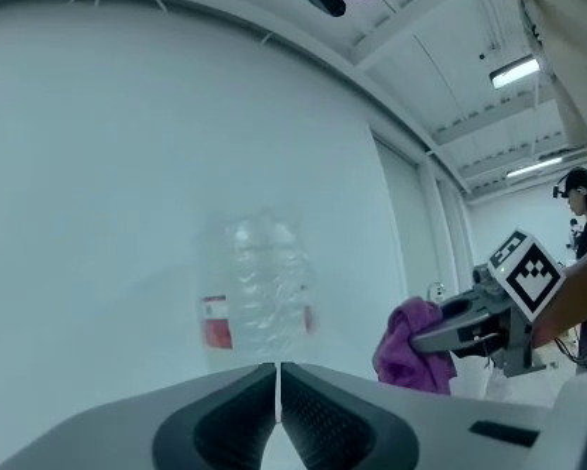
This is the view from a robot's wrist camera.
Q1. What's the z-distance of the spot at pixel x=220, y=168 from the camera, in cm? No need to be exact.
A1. ~53 centimeters

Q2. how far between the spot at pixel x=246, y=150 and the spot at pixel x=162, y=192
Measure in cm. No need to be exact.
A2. ~27 centimeters

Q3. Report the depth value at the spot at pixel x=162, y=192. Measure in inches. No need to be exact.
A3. ~17 inches

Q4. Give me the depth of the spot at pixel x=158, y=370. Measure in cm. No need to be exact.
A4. ~33 centimeters

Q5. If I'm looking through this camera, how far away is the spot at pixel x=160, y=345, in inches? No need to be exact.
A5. ~14 inches

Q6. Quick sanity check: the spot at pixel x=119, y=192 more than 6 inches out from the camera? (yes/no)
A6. yes

